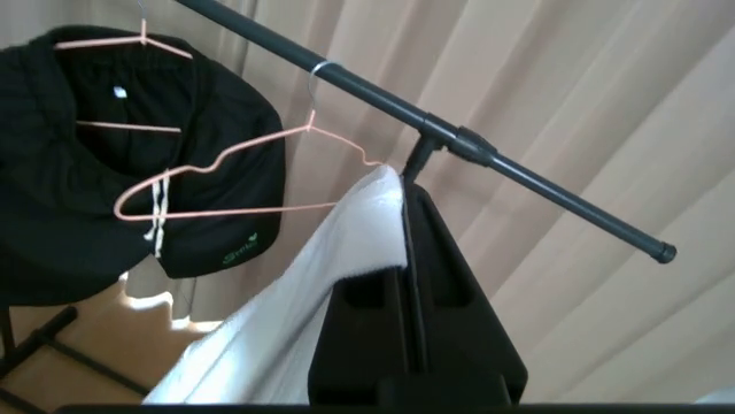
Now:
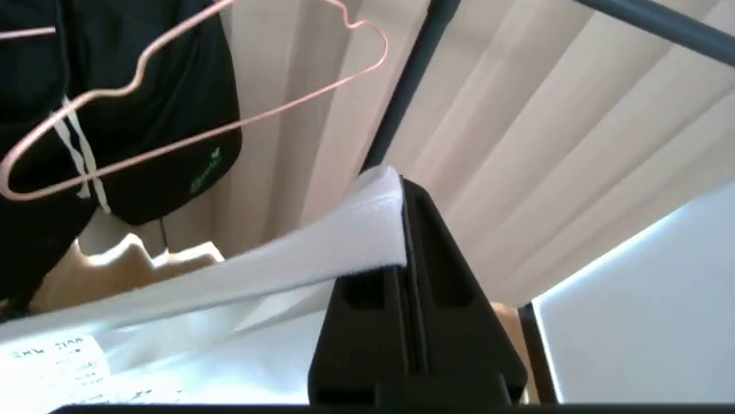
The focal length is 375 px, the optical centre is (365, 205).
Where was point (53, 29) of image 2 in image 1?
[179, 130]
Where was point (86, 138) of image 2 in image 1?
[168, 197]
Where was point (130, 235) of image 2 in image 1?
[166, 292]
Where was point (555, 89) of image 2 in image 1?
[550, 250]
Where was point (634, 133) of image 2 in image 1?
[630, 309]
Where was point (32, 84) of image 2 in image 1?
[152, 158]
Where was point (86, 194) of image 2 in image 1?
[149, 237]
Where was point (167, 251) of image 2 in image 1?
[188, 317]
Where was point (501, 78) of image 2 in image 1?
[503, 231]
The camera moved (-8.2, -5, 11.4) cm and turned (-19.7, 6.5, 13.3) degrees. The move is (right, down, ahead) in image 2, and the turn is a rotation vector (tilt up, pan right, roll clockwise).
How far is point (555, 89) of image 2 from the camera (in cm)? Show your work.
In image 1: (550, 250)
Lens distortion: small
Without the rotation = (550, 250) rotated by (19.7, -6.5, -13.3) degrees = (496, 82)
Disparity in x = 496 - 555 = -59 px
Pixels from centre = 496 - 365 = 131 px
Depth = (focal length * move right - pixels from centre * move ahead) / disparity = (375 * (-8.2) - 131 * 11.4) / (-59) = (-3075 - 1493.4) / (-59) = -4568.4 / (-59) = 77.4 cm
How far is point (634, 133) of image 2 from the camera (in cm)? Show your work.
In image 1: (630, 309)
Lens distortion: small
Without the rotation = (630, 309) rotated by (19.7, -6.5, -13.3) degrees = (570, 122)
Disparity in x = 570 - 634 = -64 px
Pixels from centre = 570 - 365 = 205 px
Depth = (focal length * move right - pixels from centre * move ahead) / disparity = (375 * (-8.2) - 205 * 11.4) / (-64) = (-3075 - 2337) / (-64) = -5412 / (-64) = 84.6 cm
